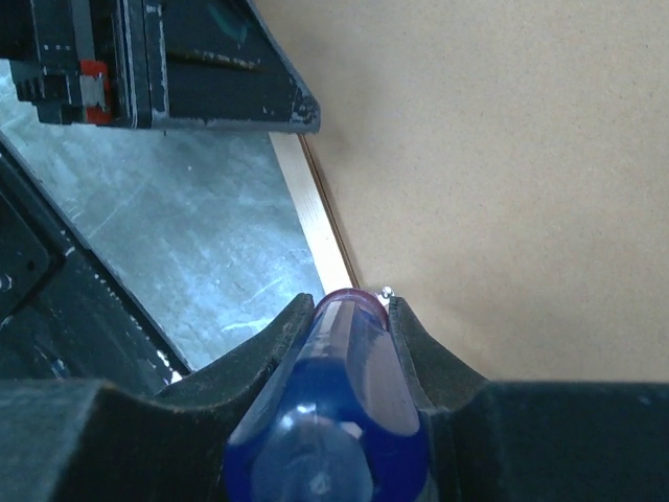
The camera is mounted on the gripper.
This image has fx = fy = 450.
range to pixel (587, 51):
0.21 metres
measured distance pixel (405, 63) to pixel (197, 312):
0.18 metres
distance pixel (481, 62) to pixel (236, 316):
0.19 metres
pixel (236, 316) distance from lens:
0.27 metres
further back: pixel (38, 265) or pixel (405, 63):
Pixel (38, 265)
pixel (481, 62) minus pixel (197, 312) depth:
-0.06 metres
